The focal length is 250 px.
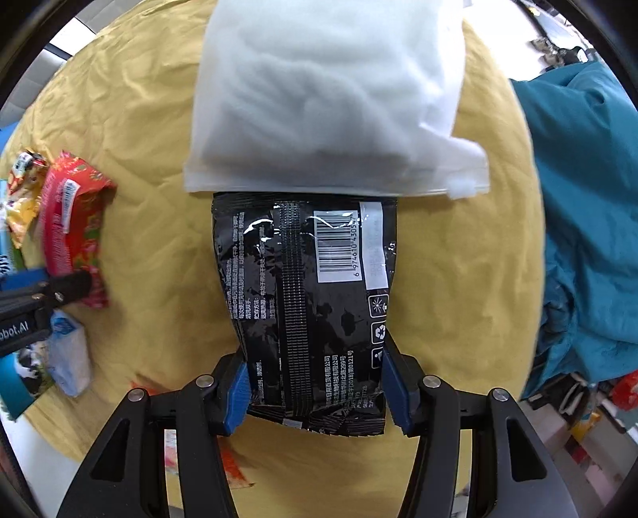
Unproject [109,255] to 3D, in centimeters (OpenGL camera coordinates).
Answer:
(-13.1, 0.9, -11.6)

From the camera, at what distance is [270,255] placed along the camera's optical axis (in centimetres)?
8.9

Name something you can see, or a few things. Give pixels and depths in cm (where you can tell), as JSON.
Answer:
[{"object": "black packet", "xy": [306, 303], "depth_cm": 8.9}, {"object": "white pouch", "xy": [327, 96]}]

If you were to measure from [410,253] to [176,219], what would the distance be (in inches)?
4.55

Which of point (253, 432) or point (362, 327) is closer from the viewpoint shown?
point (362, 327)

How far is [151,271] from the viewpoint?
0.117 meters

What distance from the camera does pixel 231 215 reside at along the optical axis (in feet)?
0.292

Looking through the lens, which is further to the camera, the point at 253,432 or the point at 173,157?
the point at 253,432

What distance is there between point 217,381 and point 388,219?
87 millimetres

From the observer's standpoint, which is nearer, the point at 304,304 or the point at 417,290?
the point at 304,304

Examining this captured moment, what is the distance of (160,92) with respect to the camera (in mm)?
90

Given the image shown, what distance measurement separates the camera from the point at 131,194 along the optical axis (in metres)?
0.106

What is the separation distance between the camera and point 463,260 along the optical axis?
10.6 centimetres

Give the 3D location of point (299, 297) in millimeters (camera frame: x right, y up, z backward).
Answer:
(-5, -10, -89)

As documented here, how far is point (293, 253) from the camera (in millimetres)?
89

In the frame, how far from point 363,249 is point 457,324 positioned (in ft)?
0.239

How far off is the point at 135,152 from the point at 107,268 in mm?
76

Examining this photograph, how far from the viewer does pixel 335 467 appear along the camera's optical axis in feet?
0.478
